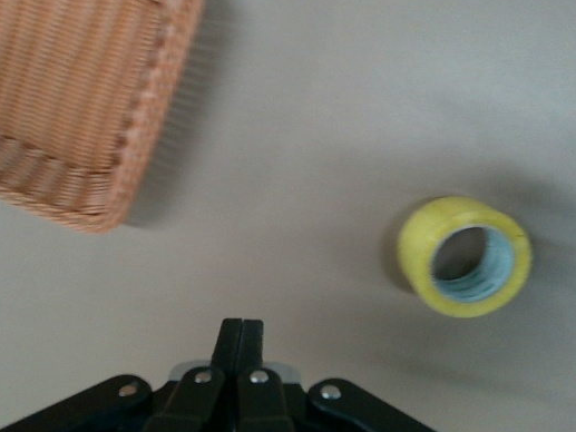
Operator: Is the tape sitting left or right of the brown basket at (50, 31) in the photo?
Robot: right
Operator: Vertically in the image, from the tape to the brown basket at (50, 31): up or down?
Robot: up
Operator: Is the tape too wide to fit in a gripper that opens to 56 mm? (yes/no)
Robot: yes
